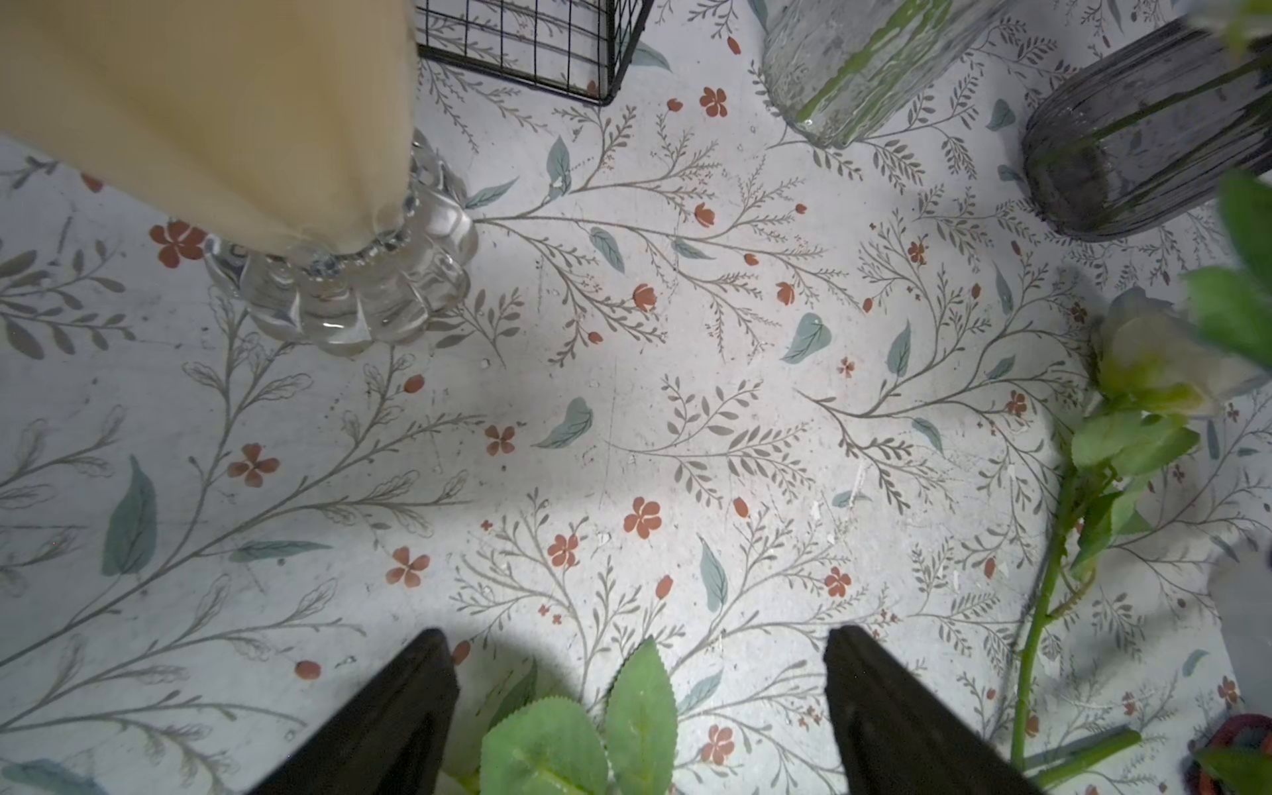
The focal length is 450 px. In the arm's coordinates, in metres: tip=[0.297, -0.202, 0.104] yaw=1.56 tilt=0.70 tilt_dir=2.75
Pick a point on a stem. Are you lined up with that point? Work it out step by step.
Stem: at (1123, 738)
Spot straight below the gripper: (567, 569)
Offset right in the picture ≈ 0.314 m
Offset up in the picture ≈ -0.101 m
Picture right, in the arm's axes = (cos(yaw), sin(yaw)) = (cos(1.56), sin(1.56)) = (0.011, 1.000)
Picture up, in the arm's axes = (-sin(yaw), cos(yaw)) = (-1.000, 0.011)
Move = offset right × picture right + offset up × picture up = 0.314 × (0.011, 1.000) + (-0.101) × (-1.000, 0.011) = (0.104, 0.313) m
New position = tip + move = (0.297, -0.202) + (0.104, 0.313) = (0.401, 0.111) m
Distance to move = √(0.104² + 0.313²) = 0.330 m
Lined up (within 0.02 m)? 0.330 ≥ 0.02, so no
